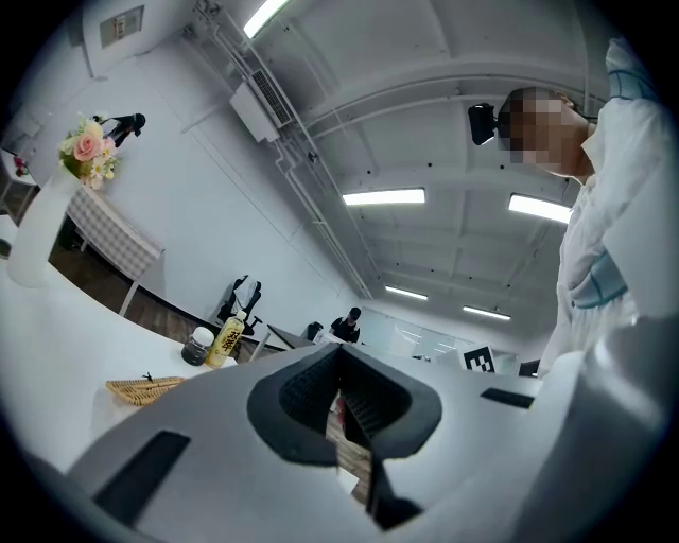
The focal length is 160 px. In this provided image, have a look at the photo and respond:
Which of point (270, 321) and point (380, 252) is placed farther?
point (380, 252)

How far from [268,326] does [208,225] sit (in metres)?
1.681

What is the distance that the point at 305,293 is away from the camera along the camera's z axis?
11.890 feet

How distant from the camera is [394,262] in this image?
475.6 centimetres

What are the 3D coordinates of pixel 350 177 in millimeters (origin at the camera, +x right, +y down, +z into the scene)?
(217, -1755, 2826)

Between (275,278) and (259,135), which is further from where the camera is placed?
(275,278)

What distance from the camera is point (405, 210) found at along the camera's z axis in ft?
9.684

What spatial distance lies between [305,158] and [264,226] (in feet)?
4.360

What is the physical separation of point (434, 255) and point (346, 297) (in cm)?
289.1

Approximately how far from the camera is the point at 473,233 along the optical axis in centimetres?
252.2

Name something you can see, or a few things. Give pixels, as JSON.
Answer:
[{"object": "lid", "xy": [144, 389]}]

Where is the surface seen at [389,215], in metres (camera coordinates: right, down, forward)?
(1.090, -1.150, 3.278)

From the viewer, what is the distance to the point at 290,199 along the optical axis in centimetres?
286.3

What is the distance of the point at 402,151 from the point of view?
1957mm

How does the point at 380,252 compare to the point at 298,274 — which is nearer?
the point at 298,274

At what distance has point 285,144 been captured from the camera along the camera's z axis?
1967mm

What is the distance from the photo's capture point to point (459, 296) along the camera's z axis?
4.129 m

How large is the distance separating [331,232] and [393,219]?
1392mm
